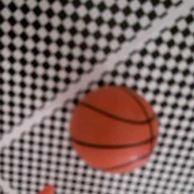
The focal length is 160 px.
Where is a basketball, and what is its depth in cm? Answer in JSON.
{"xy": [112, 128], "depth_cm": 8.4}
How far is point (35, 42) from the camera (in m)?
0.131
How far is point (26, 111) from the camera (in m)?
0.141
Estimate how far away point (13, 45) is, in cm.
13.1
